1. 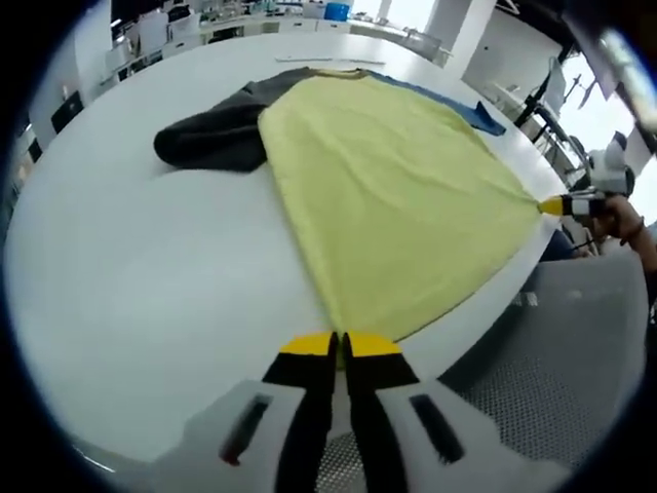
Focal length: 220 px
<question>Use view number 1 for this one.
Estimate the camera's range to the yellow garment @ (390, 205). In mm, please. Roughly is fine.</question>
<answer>Approx. 182 millimetres</answer>
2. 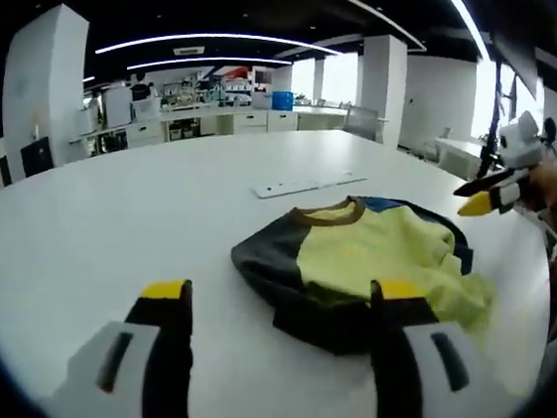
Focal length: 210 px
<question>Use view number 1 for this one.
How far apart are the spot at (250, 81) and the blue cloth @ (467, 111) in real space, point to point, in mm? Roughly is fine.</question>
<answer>Approx. 468 millimetres</answer>
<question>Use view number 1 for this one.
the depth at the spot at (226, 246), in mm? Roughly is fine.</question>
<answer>Approx. 144 millimetres</answer>
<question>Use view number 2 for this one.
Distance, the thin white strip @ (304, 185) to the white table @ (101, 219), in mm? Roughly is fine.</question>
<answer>Approx. 420 millimetres</answer>
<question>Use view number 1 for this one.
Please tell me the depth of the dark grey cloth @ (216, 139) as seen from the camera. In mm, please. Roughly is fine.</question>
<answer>Approx. 174 millimetres</answer>
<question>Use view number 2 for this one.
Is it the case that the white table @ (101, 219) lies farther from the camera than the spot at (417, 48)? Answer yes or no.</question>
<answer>No</answer>
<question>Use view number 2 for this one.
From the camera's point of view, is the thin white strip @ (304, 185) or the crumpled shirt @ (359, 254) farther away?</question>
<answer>The thin white strip</answer>
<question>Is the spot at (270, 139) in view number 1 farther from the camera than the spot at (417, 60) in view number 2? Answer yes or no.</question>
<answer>No</answer>
